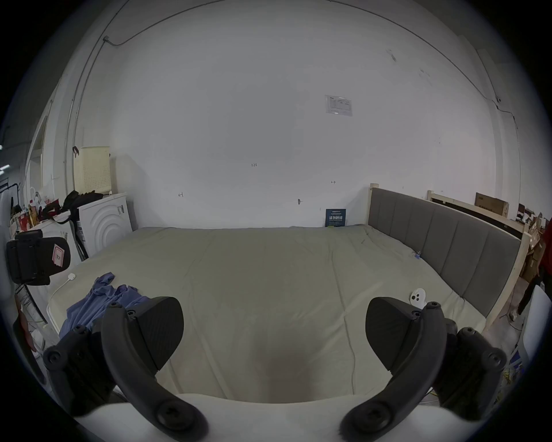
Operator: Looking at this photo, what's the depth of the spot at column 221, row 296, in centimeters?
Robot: 51.0 centimeters.
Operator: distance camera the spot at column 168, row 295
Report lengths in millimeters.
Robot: 474 millimeters.
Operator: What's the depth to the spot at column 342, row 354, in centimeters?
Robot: 29.5 centimeters.
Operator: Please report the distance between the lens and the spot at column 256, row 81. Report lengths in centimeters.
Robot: 96.7 centimeters.
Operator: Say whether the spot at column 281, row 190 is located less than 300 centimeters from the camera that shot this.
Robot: Yes.
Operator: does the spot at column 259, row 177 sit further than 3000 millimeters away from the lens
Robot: No.
